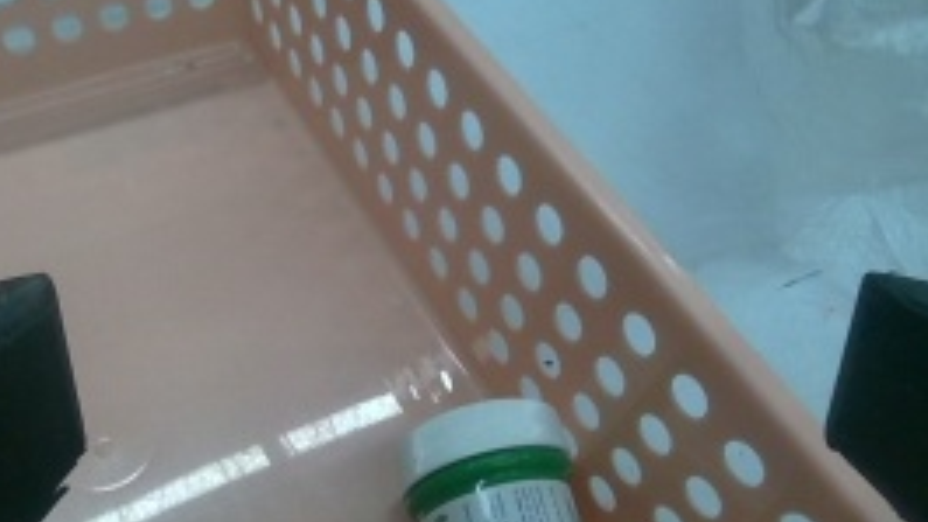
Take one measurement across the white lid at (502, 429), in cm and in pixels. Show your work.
True size ≈ 3.4 cm
Edges: (407, 451), (557, 418)
Apparent size = √((557 - 407)² + (451 - 418)²) = 154 px
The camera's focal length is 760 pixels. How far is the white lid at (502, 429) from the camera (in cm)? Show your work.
Distance = focal length × true size / apparent size = 760 × 3.4 / 154 = 16.8 cm
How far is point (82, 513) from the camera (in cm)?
18.3
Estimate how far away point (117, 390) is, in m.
0.201
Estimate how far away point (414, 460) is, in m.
0.166
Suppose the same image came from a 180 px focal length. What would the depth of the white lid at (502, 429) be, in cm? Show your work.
Distance = focal length × true size / apparent size = 180 × 3.4 / 154 = 4.0 cm
